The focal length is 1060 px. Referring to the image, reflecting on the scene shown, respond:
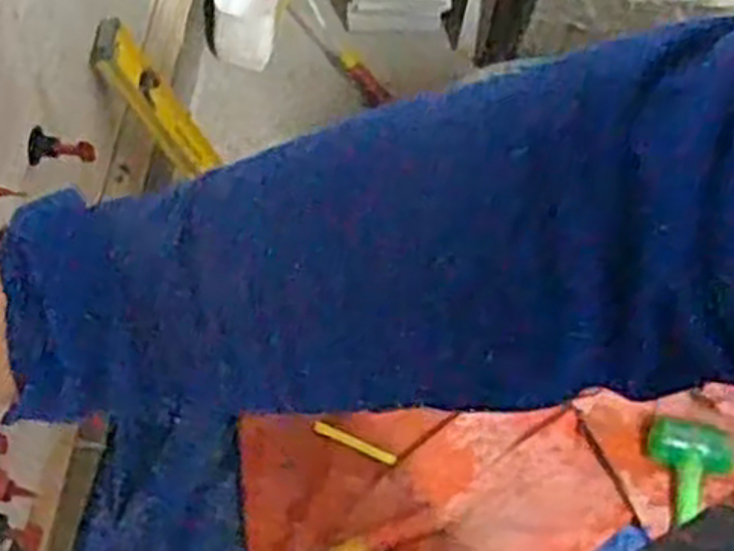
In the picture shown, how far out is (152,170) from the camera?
1165 millimetres

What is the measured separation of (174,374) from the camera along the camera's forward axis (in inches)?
13.27

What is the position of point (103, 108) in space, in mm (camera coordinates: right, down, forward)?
(-265, -169, 1046)

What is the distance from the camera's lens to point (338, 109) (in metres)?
1.83

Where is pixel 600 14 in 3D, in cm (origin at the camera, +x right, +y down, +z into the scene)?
(32.3, -36.8, 155.7)

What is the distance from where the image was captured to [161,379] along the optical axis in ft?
1.10

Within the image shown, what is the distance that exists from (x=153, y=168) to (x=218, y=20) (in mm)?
619

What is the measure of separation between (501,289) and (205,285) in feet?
0.31

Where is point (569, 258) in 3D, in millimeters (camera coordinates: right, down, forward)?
(62, -6, 344)

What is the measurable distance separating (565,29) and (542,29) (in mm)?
35

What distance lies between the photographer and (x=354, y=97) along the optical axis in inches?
72.33

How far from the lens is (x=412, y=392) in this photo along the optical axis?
352 millimetres

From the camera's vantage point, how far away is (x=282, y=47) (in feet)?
5.81

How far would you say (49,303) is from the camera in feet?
1.05

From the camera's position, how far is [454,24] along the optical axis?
6.073 feet

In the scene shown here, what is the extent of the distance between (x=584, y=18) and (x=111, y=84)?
30.36 inches

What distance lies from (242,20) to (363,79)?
9.66 inches
